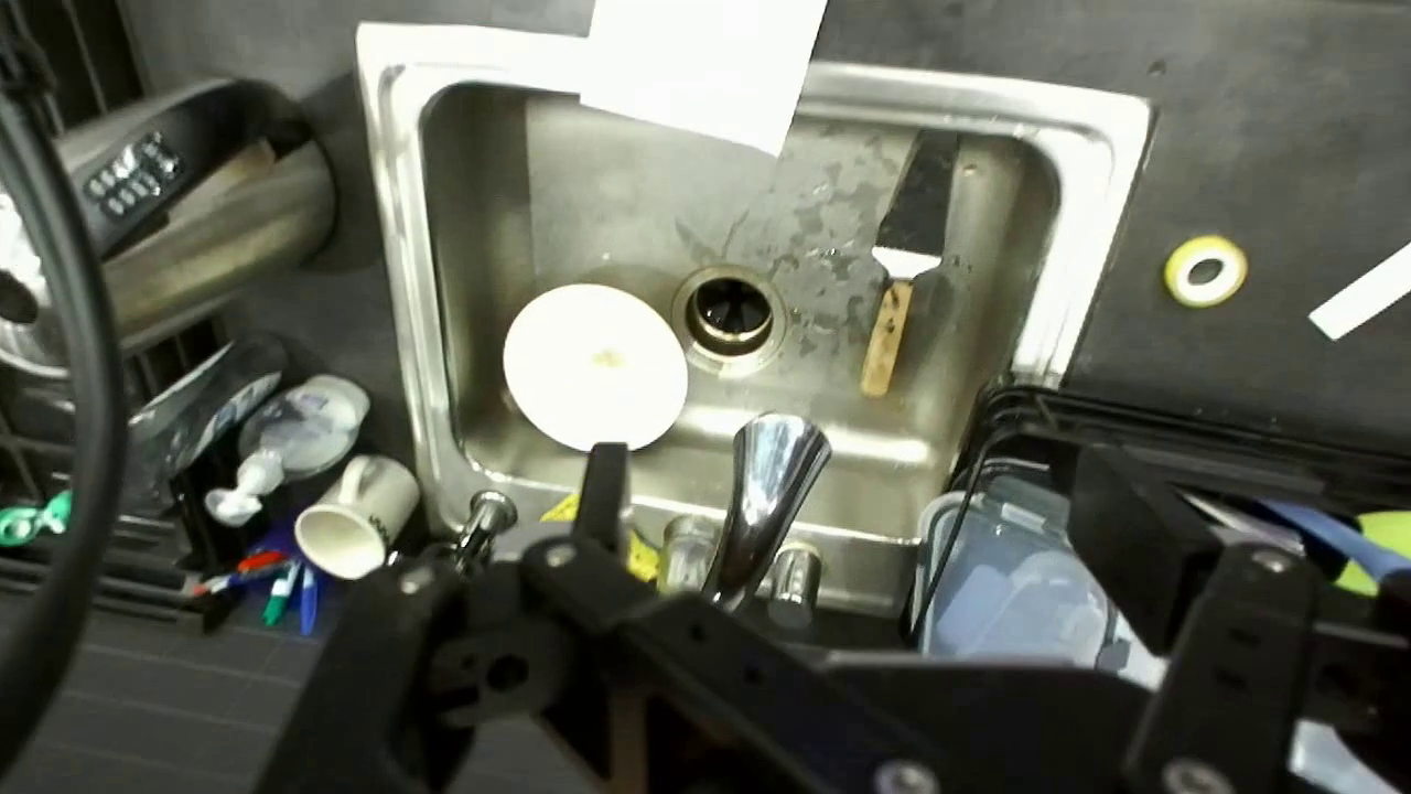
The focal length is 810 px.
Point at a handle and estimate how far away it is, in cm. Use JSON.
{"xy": [889, 326], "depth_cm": 74.8}
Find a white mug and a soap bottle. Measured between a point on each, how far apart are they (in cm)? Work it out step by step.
White mug: pixel (349, 525), depth ≈ 71.9 cm
Soap bottle: pixel (301, 428), depth ≈ 68.1 cm
Difference across the image ≈ 9.1 cm
Depth difference = 71.9 − 68.1 = 3.8 cm
Distance = √(difference across the image² + depth difference²) = √(9.1² + 3.8²) = 9.9 cm
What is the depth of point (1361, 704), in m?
0.113
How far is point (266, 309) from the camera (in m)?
0.709
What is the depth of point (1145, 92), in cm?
50.8
